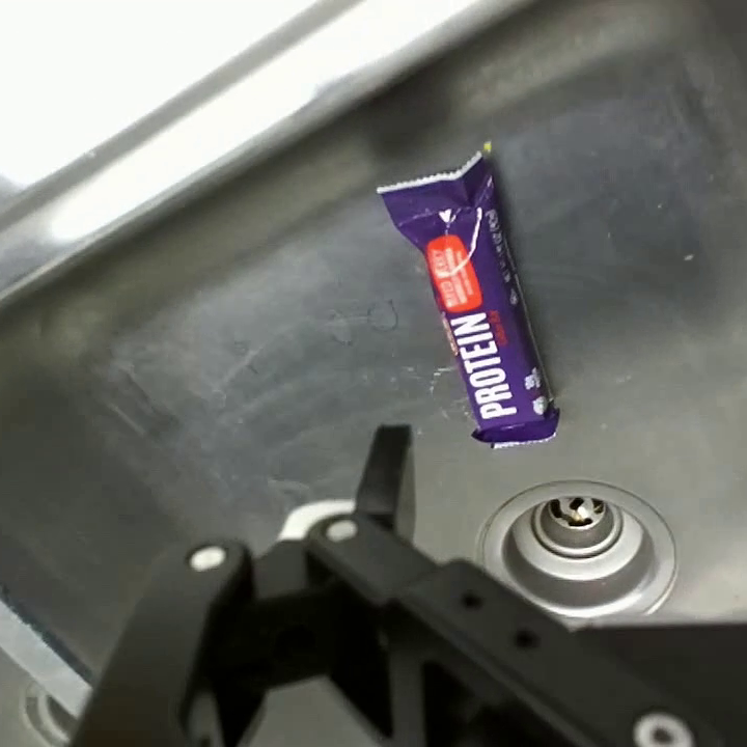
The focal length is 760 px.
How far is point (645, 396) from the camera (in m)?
0.386
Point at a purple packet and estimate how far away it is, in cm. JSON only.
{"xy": [441, 205], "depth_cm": 32.6}
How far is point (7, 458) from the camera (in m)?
0.335
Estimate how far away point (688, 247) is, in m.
0.343
